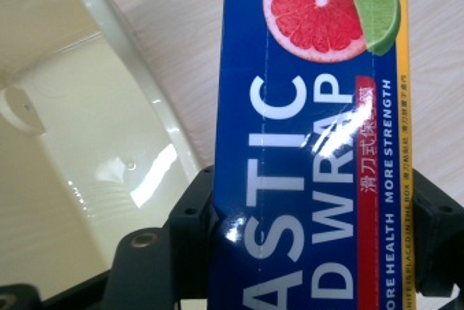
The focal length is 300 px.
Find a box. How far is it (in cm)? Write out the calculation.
Location: (314, 233)
Opposite edges: (216, 164), (409, 164)
Span in pixels = 409 - 216 = 193 px
Actual span: about 5.3 cm
Depth = focal length * actual span / span in pixels = 300 * 5.3 / 193 = 8.2 cm
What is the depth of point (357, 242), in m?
0.077
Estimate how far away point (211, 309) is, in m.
0.075
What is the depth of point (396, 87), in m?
0.083
